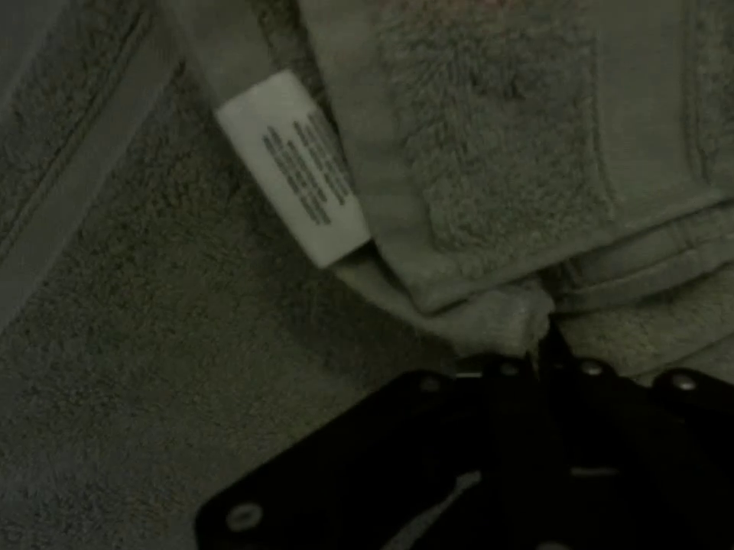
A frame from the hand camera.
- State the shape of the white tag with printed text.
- Rectangular
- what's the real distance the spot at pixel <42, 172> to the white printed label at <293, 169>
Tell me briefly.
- approx 7.8 centimetres
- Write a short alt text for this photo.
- Black gripper grasping a greyish cloth in dim light
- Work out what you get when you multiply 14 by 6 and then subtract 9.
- The result is 75, because 14 times 6 is 84 and 84 minus 9 is 75.
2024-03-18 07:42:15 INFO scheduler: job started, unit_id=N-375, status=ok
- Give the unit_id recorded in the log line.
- N-375
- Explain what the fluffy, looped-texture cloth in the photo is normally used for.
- It looks like a towel, which is normally used for drying things.
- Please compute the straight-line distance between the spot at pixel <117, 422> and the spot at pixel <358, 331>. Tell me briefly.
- 8.0 centimetres or so.
